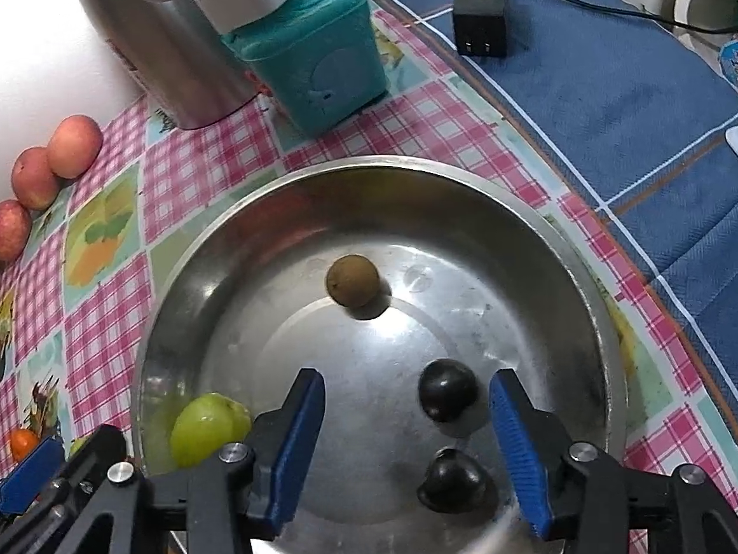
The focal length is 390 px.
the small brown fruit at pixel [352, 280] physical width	1.0 in
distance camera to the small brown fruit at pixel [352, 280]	6.9 in
